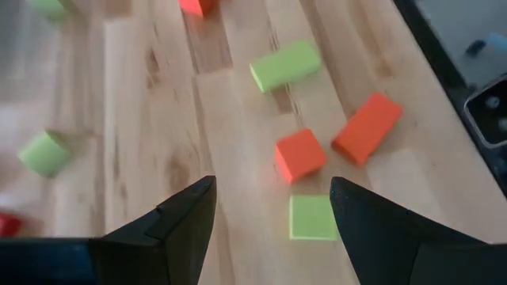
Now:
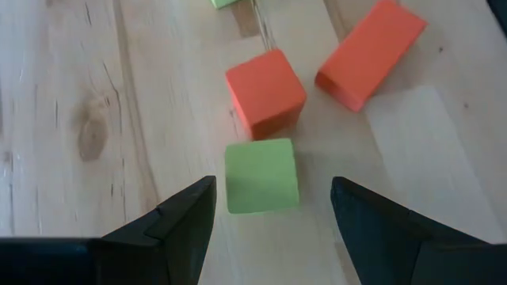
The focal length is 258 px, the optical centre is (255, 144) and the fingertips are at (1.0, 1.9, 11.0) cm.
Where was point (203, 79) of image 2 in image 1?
[255, 143]
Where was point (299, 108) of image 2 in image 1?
[322, 165]
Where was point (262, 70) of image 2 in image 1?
[299, 142]
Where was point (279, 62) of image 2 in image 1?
[309, 138]
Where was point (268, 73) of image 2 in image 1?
[303, 145]
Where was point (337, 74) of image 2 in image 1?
[345, 143]
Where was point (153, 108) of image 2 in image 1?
[221, 163]
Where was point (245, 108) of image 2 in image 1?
[290, 167]
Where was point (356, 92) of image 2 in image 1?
[358, 155]
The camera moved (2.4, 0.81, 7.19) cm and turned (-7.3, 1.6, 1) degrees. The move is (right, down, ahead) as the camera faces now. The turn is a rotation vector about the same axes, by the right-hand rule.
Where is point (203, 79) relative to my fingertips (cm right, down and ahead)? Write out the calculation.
In image 1: (255, 143)
Lens distortion: small
Corrected for the turn = (255, 143) rotated by (7.3, -1.6, -1) degrees = (247, 110)
Disparity in x = 247 - 203 = 44 px
Pixels from centre = 247 - 255 = -8 px
Depth = (focal length · move right - pixels from centre · move ahead) / disparity = (258 · 2.4 - (-8) · 7.19) / 44 = (619.2 - (-57.52)) / 44 = 676.72 / 44 = 15.4 cm
Right of the camera = (x - centre x) · depth / focal length = (203 - 255) · 15.4 / 258 = -3.1 cm
Down from the camera = (y - centre y) · depth / focal length = (79 - 144) · 15.4 / 258 = -3.9 cm
Offset = (right, down, depth) - fingertips = (-3.1, -3.9, 15.4) - (1.0, 1.9, 11.0) = (-4.1, -5.8, 4.4) cm
Would the fingertips close on that exact spot? no
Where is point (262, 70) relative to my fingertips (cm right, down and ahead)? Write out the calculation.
In image 1: (299, 142)
Lens distortion: small
Corrected for the turn = (299, 142) rotated by (7.3, -1.6, -1) degrees = (292, 108)
Disparity in y = 108 - 70 = 38 px
Pixels from centre = 108 - 144 = -36 px
Depth = (focal length · move down - pixels from centre · move ahead) / disparity = (258 · 0.81 - (-36) · 7.19) / 38 = (208.98 - (-258.84)) / 38 = 467.82 / 38 = 12.3 cm
Right of the camera = (x - centre x) · depth / focal length = (262 - 255) · 12.3 / 258 = 0.3 cm
Down from the camera = (y - centre y) · depth / focal length = (70 - 144) · 12.3 / 258 = -3.5 cm
Offset = (right, down, depth) - fingertips = (0.3, -3.5, 12.3) - (1.0, 1.9, 11.0) = (-0.7, -5.4, 1.3) cm
Would the fingertips close on that exact spot? no
